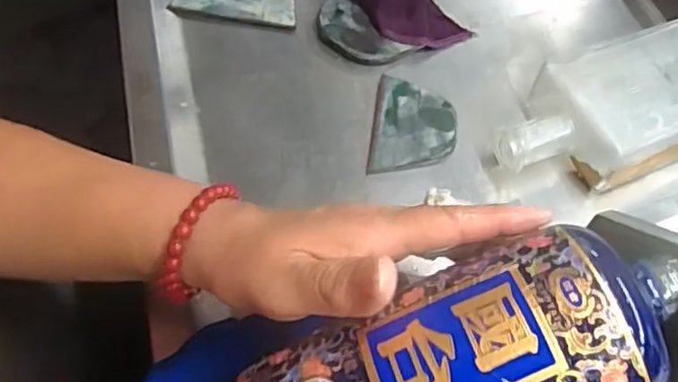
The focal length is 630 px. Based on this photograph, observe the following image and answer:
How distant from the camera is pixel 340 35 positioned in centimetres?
48.3

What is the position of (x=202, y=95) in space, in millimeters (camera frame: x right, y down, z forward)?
(-96, -70, 464)

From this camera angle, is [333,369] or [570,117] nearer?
[333,369]

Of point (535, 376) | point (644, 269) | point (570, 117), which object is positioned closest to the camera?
point (535, 376)

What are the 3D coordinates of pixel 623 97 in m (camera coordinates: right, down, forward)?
(0.195, -0.064, 0.409)

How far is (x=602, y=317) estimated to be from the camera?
0.23m

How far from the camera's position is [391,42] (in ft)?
1.58

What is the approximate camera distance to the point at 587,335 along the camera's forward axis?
0.748 feet

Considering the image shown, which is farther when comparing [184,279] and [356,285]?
[184,279]

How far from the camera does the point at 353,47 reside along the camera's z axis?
0.48 m

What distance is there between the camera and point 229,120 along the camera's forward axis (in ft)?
1.48

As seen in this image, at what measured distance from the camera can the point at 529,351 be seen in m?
0.23

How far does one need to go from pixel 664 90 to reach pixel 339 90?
231 mm

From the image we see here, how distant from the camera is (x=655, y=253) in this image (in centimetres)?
26.8

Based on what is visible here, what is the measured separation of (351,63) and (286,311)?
0.850 feet

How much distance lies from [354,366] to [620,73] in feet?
0.98

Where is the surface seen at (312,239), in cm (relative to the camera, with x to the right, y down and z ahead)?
(-1.0, 2.0, 27.4)

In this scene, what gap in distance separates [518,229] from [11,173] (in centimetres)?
24.2

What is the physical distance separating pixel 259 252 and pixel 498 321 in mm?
102

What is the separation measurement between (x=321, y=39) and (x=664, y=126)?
0.26 metres

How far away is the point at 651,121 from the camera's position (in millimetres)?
403

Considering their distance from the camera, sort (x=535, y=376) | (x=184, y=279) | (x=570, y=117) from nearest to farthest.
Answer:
(x=535, y=376)
(x=184, y=279)
(x=570, y=117)
